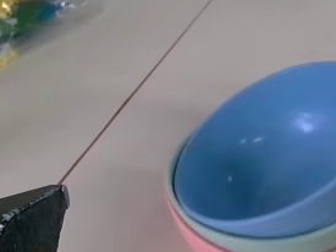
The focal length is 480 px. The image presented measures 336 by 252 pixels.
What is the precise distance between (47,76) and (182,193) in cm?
24.1

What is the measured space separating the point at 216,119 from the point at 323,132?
6.6cm

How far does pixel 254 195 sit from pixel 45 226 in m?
0.23

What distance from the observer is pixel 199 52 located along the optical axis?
0.48 metres

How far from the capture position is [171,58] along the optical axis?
0.48m

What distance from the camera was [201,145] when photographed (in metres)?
0.30

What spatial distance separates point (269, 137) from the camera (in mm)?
311

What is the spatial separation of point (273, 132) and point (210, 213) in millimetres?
71

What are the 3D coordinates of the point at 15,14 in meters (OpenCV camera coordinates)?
(-0.149, -0.108, 0.486)

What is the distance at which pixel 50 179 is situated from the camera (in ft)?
1.17

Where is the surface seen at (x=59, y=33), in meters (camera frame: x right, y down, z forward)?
(-0.113, -0.095, 0.515)

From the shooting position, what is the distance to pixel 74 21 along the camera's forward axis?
0.53 meters

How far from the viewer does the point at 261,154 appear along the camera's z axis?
1.024 feet

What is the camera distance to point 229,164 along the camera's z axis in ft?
1.00

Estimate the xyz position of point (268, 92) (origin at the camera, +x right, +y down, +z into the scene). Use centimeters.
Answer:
(6.4, -2.1, 30.6)

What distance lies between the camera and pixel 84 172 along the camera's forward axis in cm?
35.9
